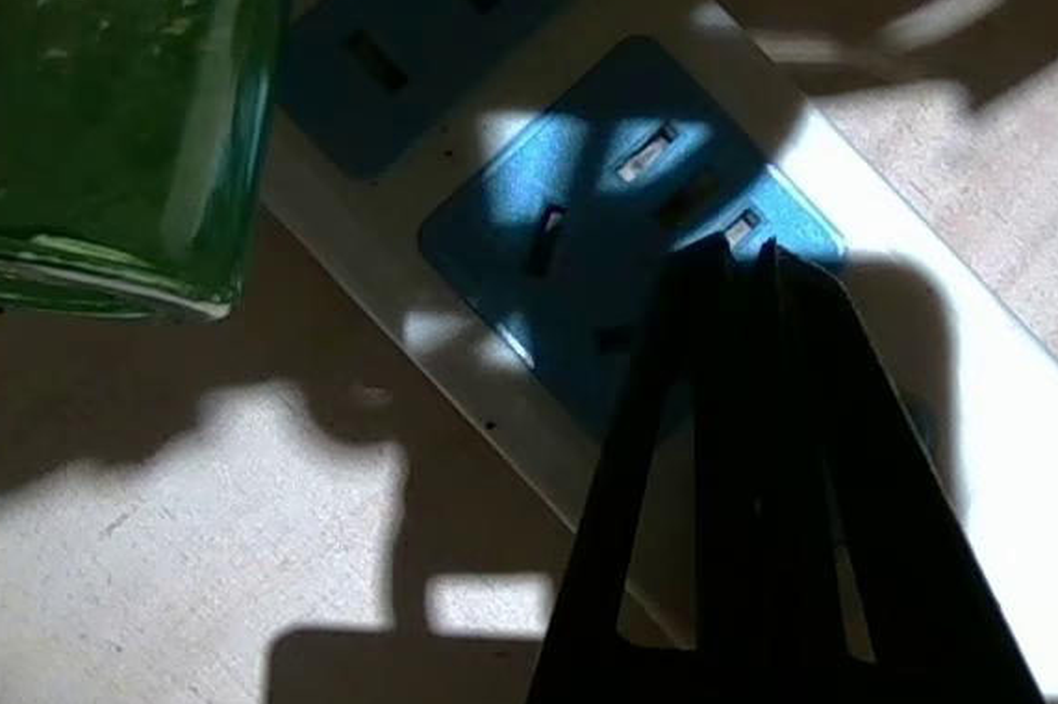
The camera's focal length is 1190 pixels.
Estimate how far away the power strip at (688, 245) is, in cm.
13.4
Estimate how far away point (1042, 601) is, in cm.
12.6
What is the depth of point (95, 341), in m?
0.17
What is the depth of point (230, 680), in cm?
16.7
